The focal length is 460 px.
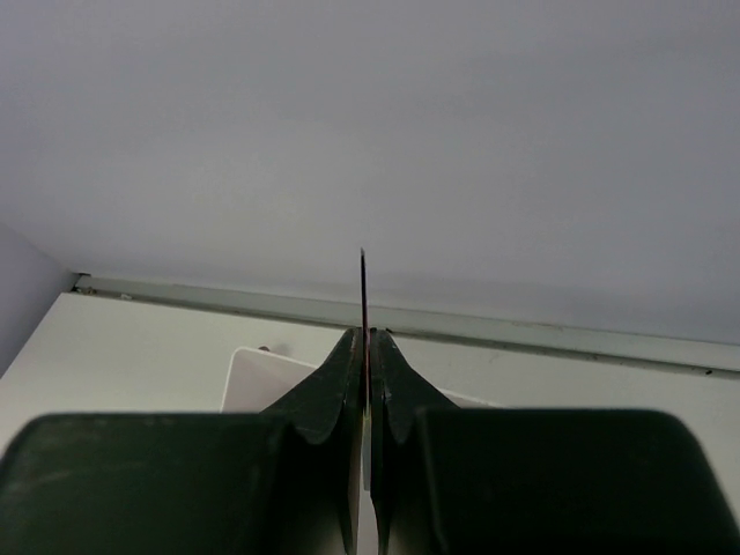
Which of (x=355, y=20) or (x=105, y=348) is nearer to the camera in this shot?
(x=355, y=20)

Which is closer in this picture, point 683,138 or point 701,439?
point 683,138

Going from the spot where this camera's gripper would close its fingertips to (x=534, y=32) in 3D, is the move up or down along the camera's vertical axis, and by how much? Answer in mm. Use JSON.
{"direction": "up", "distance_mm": 120}

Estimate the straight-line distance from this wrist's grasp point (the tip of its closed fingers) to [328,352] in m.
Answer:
0.300

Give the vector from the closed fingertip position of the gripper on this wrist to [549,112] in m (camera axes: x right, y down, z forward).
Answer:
(0.087, -0.098, 0.066)

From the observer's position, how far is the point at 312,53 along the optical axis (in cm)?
22.5

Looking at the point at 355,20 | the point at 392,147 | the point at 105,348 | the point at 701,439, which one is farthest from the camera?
the point at 105,348

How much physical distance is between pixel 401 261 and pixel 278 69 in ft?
0.604

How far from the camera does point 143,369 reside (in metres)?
0.509

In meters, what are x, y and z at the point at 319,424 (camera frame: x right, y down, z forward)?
(-0.007, 0.024, 0.072)

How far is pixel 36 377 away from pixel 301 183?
475 millimetres

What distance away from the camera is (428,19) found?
7.61 inches

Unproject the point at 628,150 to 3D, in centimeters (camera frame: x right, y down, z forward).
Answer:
(12.8, -6.1, 21.9)

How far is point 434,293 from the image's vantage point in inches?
16.06

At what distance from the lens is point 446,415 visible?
0.034 meters

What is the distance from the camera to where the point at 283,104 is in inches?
10.30

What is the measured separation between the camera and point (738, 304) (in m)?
0.293

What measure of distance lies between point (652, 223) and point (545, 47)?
0.129 m

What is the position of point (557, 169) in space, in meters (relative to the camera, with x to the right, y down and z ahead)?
(0.103, -0.057, 0.243)

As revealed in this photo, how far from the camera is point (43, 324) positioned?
617 mm

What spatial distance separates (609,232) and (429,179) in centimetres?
11.3

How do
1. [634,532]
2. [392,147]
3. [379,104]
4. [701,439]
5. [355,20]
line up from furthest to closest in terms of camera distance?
[701,439], [392,147], [379,104], [355,20], [634,532]

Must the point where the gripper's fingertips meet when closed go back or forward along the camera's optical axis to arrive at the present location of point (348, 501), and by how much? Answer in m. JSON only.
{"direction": "back", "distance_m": 0.085}

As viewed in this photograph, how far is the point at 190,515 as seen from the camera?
2.9 cm

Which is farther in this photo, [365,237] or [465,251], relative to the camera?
[365,237]

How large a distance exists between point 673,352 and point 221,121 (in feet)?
1.199

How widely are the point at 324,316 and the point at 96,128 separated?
0.859 ft
